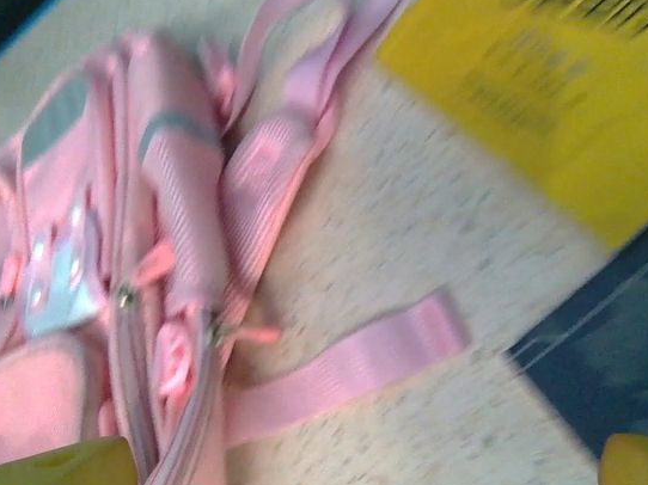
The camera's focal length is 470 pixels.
One statement says the yellow book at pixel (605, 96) is right of the image centre; another says it is left. Which should be accepted, the second or the first? the first
If the yellow book were dragged vertically to the bottom of the photo, would the bottom-left quarter contain it? no
